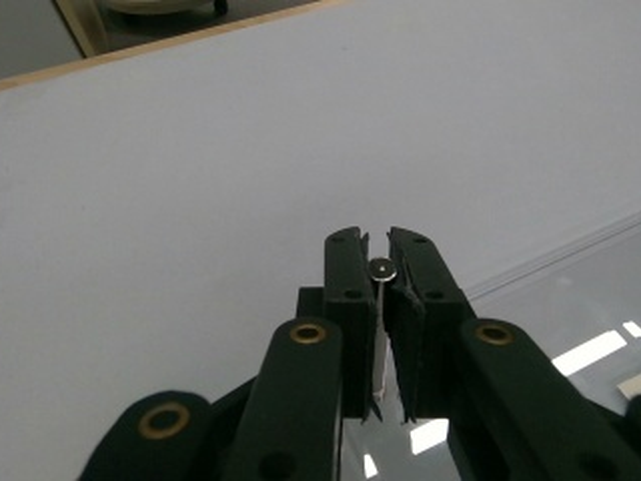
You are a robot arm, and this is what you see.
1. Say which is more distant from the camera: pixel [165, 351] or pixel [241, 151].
Pixel [241, 151].
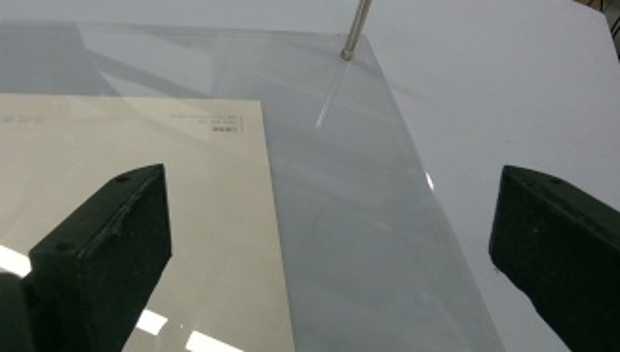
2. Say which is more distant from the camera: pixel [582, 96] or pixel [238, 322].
Pixel [582, 96].
